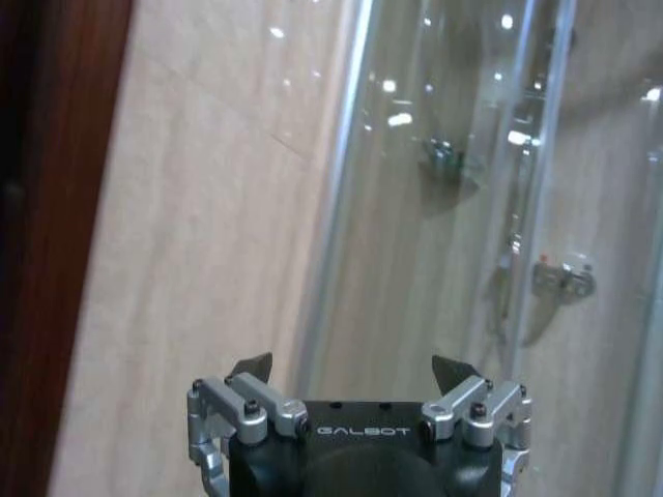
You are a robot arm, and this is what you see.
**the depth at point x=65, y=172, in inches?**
15.8in

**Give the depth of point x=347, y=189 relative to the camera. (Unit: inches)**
32.1in

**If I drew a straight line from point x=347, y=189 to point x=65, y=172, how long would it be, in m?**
0.545m

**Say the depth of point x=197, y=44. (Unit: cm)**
50.9cm

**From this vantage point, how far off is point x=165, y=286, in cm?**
52.2cm

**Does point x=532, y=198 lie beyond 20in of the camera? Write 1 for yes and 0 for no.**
1

